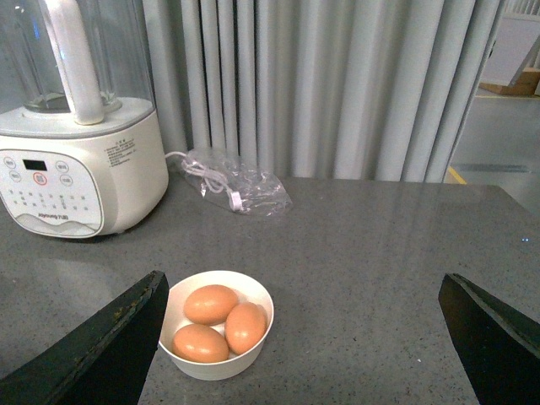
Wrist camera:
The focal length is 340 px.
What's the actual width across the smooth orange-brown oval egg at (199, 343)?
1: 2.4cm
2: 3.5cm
2
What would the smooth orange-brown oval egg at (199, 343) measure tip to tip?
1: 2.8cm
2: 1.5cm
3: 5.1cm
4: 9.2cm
3
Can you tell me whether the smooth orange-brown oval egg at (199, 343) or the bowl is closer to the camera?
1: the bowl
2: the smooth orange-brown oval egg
2
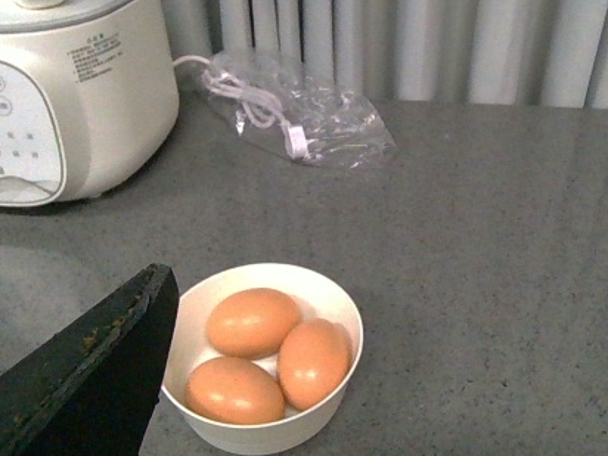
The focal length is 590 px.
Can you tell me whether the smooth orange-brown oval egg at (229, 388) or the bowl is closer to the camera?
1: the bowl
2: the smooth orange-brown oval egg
2
